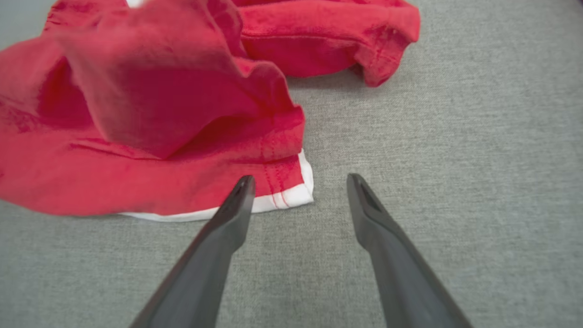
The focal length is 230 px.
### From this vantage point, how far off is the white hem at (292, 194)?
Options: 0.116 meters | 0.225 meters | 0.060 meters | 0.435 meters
0.116 meters

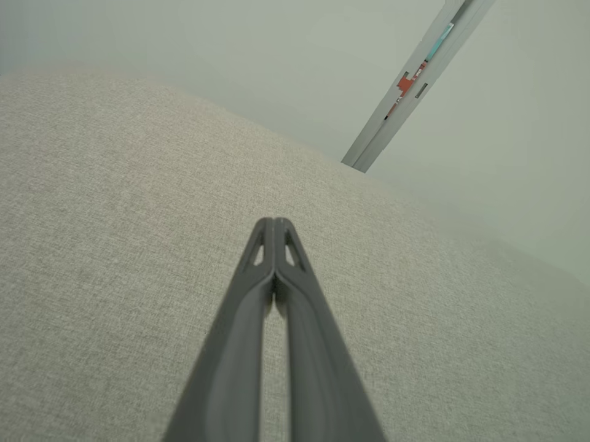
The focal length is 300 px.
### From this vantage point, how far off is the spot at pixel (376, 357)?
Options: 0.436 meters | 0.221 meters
0.221 meters

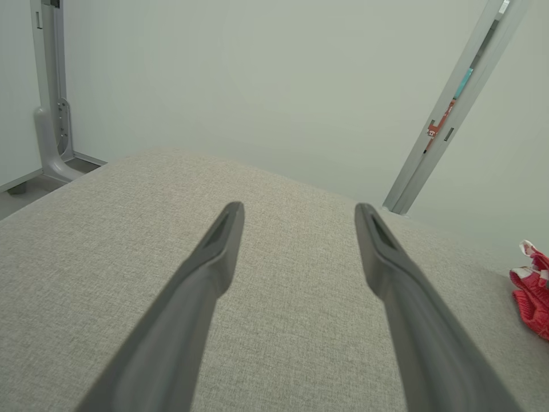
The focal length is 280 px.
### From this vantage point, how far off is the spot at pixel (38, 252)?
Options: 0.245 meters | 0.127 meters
0.245 meters

